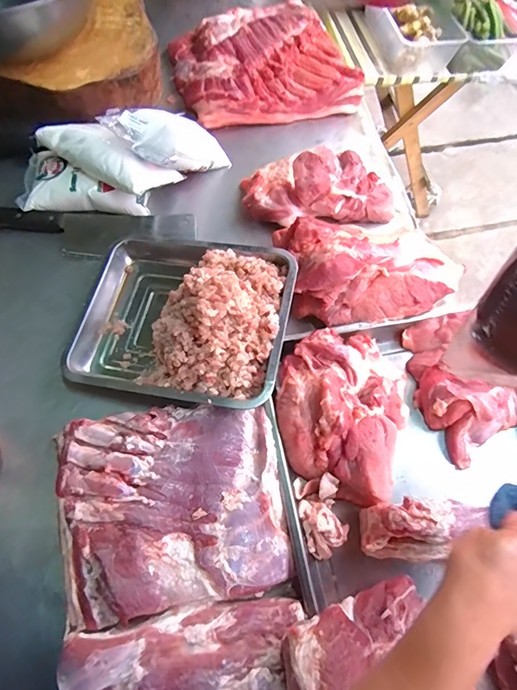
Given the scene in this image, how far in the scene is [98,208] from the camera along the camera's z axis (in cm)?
71.2

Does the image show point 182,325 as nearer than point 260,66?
Yes

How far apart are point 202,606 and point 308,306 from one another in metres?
0.426

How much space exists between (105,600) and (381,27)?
1.226 m

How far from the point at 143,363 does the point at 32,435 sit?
17.8cm

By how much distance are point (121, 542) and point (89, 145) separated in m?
0.596

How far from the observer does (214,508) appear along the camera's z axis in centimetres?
51.2

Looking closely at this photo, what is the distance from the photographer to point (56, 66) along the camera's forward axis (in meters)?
0.743

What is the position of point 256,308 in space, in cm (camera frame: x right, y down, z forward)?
(-0.3, -5.1, 57.5)

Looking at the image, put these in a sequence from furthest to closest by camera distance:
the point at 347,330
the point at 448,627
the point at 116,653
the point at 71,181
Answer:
the point at 71,181 → the point at 347,330 → the point at 116,653 → the point at 448,627

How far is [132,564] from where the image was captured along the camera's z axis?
477mm

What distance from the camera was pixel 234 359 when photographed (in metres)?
0.547

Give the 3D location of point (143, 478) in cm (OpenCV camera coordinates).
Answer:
(-14.3, 16.6, 52.1)

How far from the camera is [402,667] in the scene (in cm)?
31.1

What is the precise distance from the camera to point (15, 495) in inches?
21.57

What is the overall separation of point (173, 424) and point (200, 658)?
0.846 ft

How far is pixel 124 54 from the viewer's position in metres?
0.768

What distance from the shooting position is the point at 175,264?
2.267 feet

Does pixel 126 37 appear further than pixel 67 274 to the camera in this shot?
Yes

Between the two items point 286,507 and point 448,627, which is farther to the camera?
point 286,507

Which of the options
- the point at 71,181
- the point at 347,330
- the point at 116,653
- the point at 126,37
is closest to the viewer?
the point at 116,653

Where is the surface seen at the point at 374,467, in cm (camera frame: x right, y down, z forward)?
(14.6, 15.5, 52.6)

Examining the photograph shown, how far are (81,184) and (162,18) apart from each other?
56.4 centimetres
